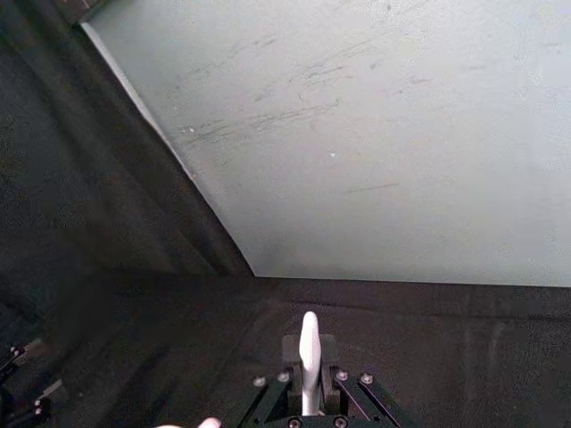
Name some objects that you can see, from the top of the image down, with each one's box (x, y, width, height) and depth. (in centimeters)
1. black cloth: [0, 0, 252, 344]; 83.4 cm
2. black cloth: [41, 273, 530, 155]; 53.6 cm

